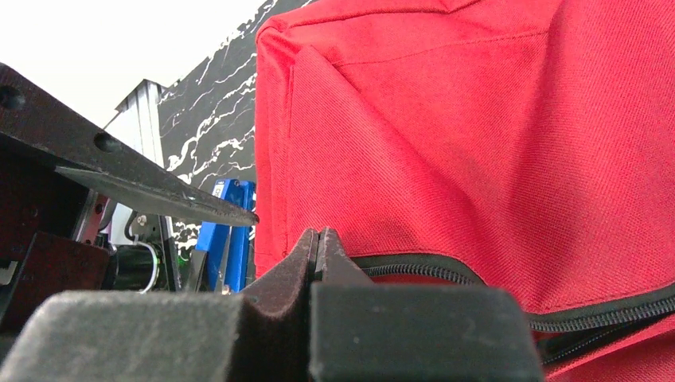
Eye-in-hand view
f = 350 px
**Question:** What depth would a depth sensor at the camera report for pixel column 315, row 44 in cm?
**Answer:** 24.8

**Question:** If I drew a straight line from pixel column 52, row 146 to pixel column 91, row 152, how long would it be in cm?
**Answer:** 1.3

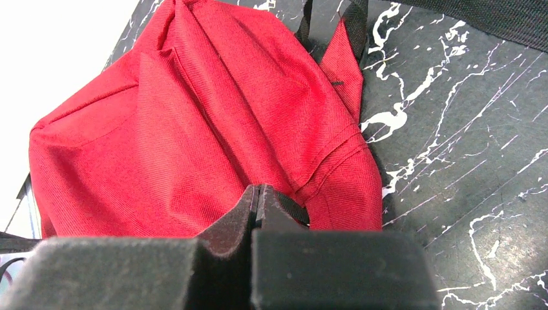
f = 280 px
**Question:** What depth would a depth sensor at the camera report for pixel column 505, row 25 in cm?
**Answer:** 17.0

**Question:** If I drew a straight line from pixel column 527, row 113 to pixel column 119, row 71, how long would it be in cm?
**Answer:** 33.4

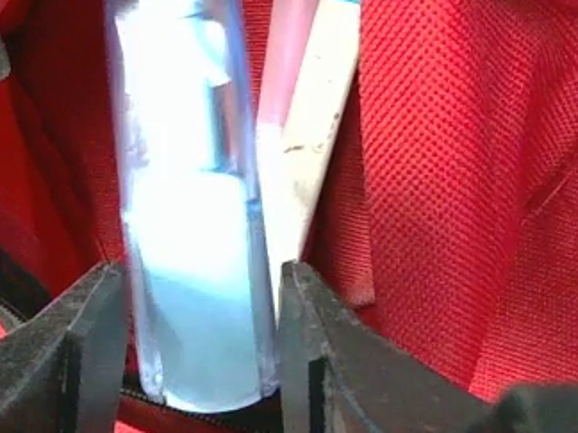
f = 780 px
**Question:** What depth would a depth sensor at the camera report for pixel column 259, row 353 in cm?
**Answer:** 14.3

**Question:** If I drew a straight line from pixel column 216, row 97 to pixel column 259, row 353, how long would it be in cm?
**Answer:** 4.7

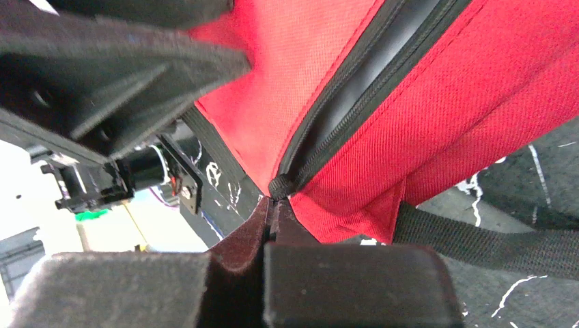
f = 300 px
**Question:** What depth would a depth sensor at the camera report for pixel column 199, row 178 in cm?
**Answer:** 41.6

**Question:** If I drew a straight line from pixel column 209, row 139 to pixel column 506, row 212, how long would it be in cm?
**Answer:** 28.8

